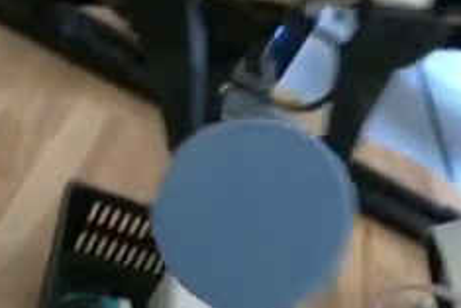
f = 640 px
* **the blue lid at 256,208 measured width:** 42 mm
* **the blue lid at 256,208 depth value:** 137 mm
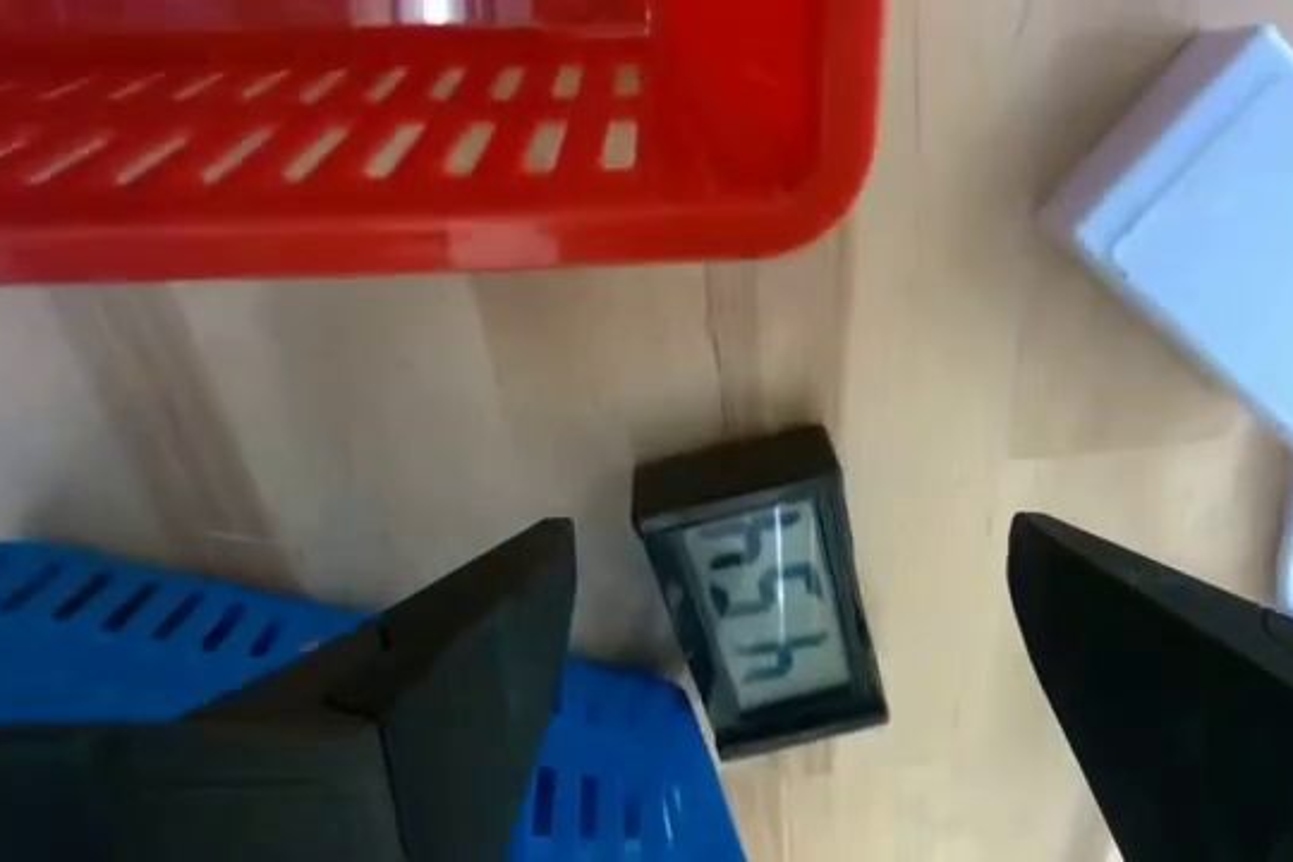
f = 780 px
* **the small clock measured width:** 33 mm
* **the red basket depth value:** 76 mm
